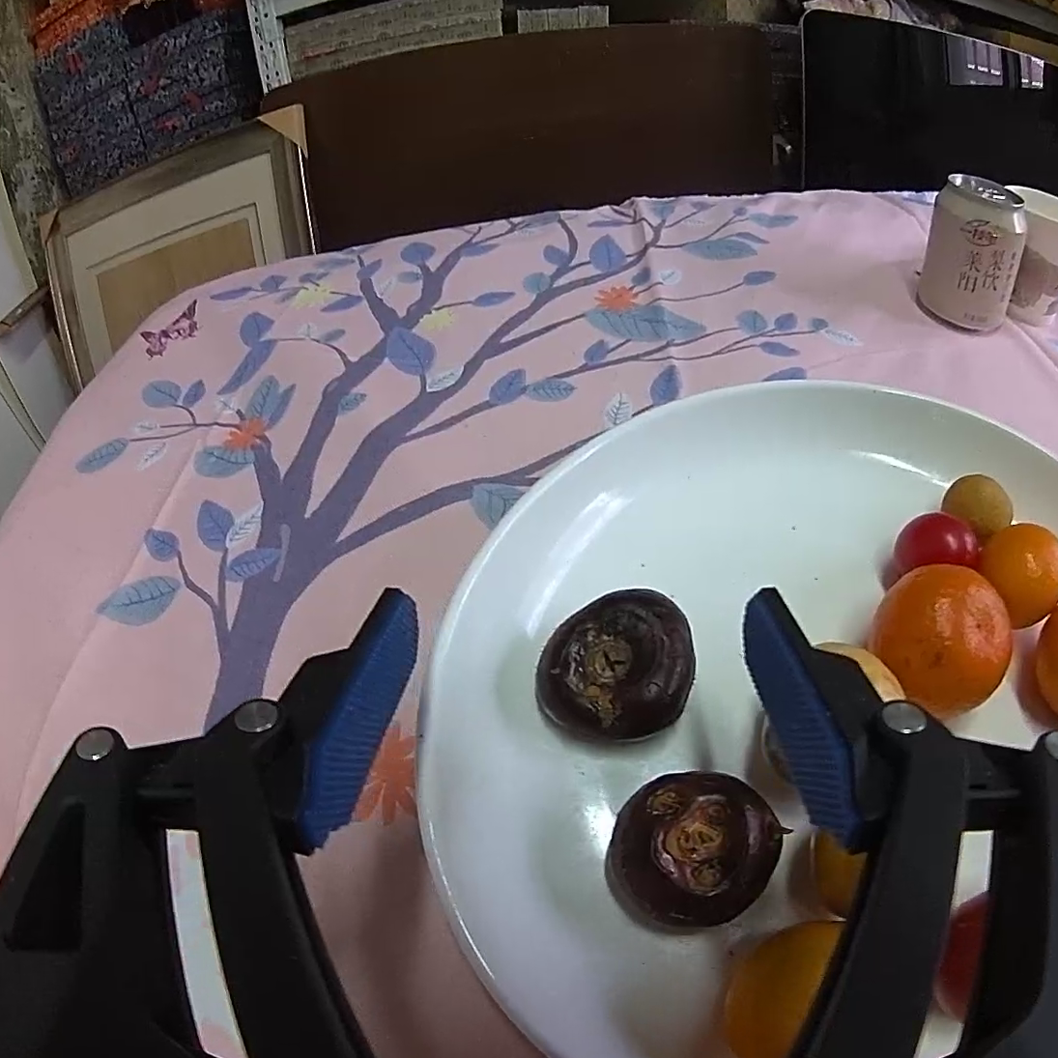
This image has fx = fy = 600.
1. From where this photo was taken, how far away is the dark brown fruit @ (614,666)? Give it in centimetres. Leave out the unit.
15.2
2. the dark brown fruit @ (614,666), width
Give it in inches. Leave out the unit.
1.7
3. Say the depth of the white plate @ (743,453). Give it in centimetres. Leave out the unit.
22.1
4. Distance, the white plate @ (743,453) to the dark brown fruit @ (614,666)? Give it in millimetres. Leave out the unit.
103
